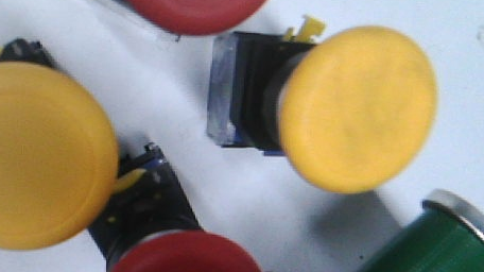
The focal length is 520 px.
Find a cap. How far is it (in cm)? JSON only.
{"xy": [19, 145], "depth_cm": 10.3}
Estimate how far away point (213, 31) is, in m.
0.109
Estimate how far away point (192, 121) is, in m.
0.190
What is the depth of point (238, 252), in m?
0.118
